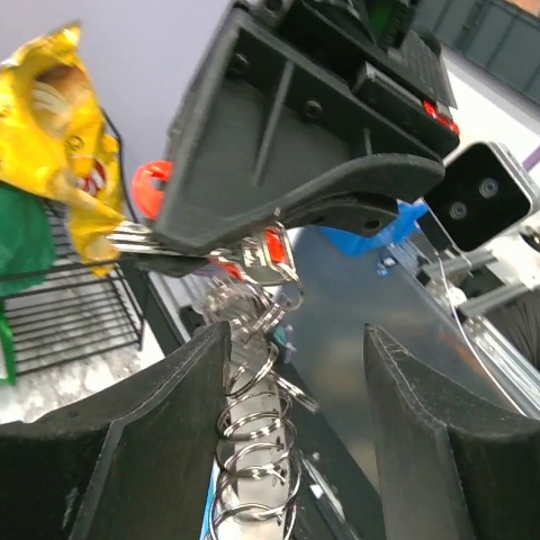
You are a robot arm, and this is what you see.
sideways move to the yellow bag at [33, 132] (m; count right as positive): -0.233
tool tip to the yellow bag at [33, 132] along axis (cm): 25.0
